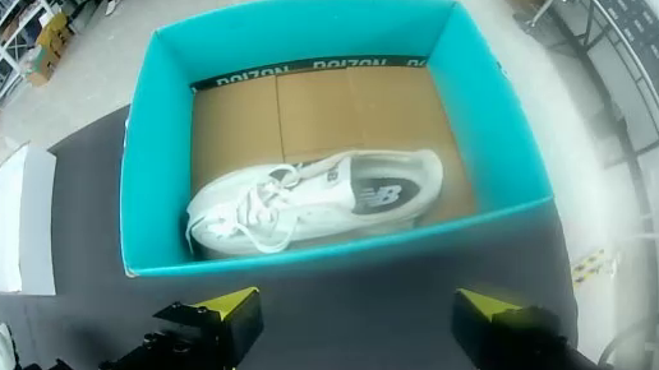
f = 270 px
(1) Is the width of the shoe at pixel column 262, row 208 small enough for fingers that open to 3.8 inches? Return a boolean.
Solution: True
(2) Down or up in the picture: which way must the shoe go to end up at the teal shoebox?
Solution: Up.
